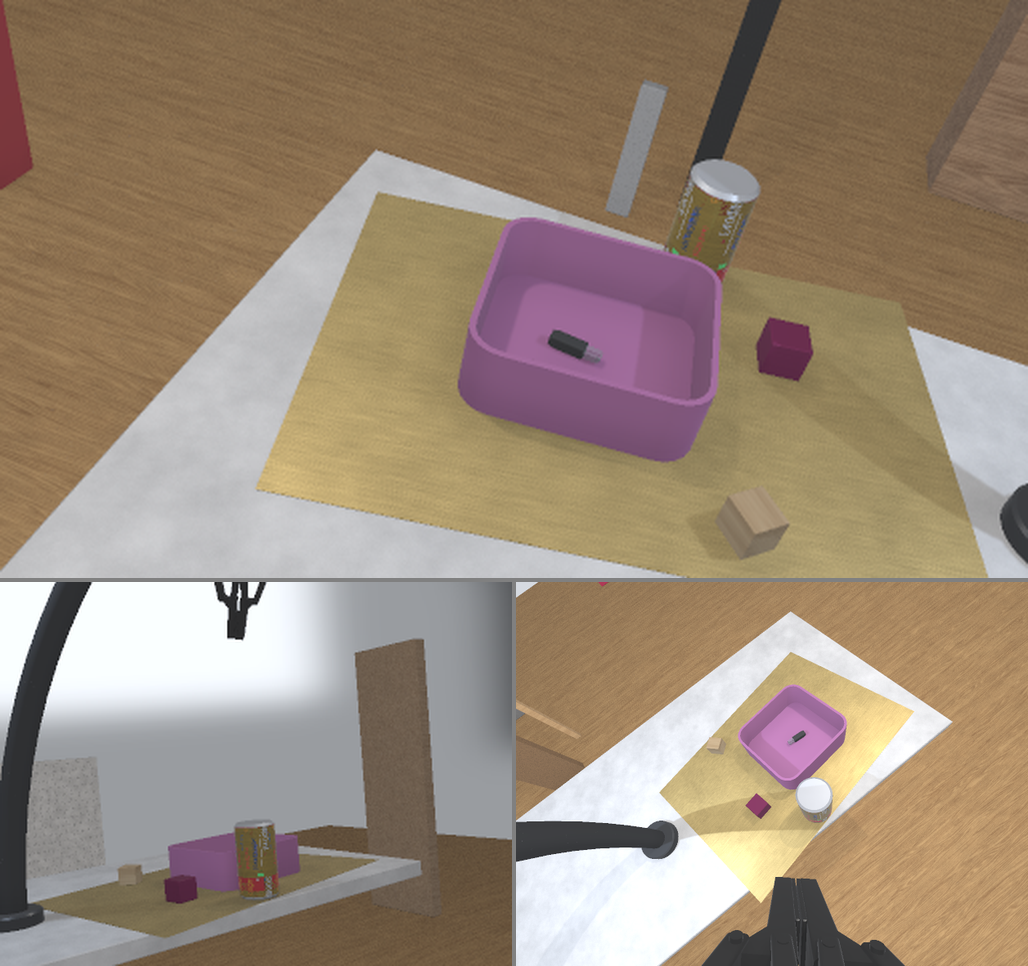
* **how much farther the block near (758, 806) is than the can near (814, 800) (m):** 0.107
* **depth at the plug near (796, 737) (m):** 0.593
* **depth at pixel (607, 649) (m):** 2.241
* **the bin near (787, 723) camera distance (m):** 0.629
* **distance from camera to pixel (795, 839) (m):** 0.524
